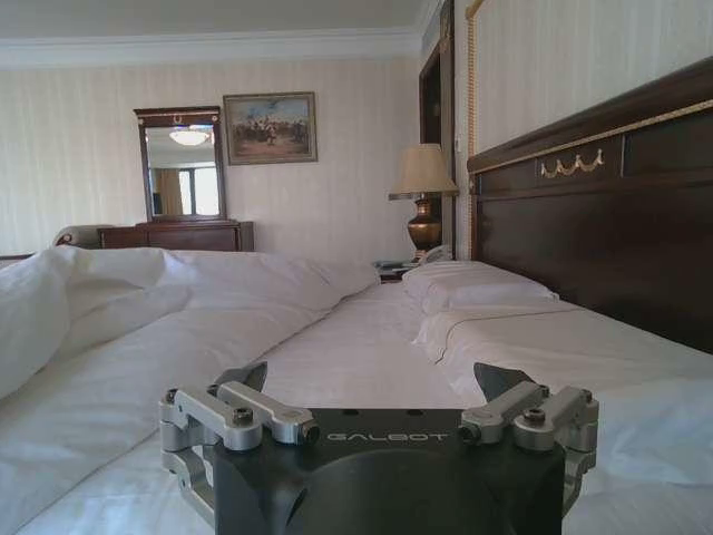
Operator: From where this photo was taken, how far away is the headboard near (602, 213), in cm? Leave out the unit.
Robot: 113.3
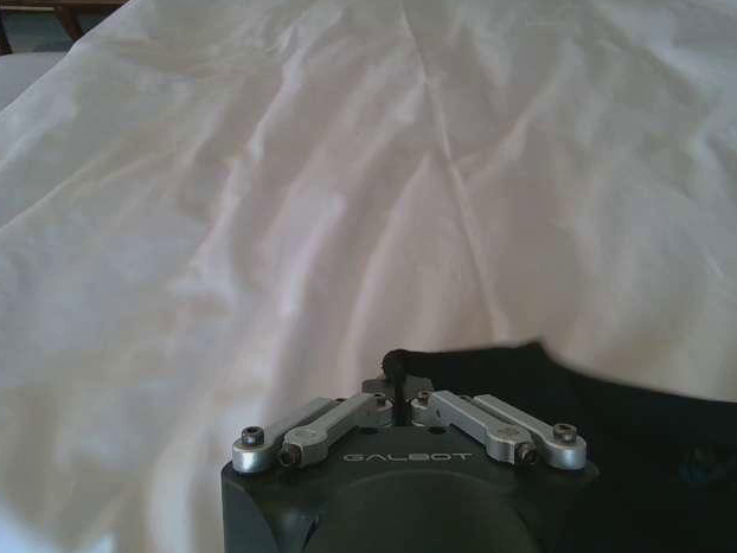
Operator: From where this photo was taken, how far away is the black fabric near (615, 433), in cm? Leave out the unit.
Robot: 24.9
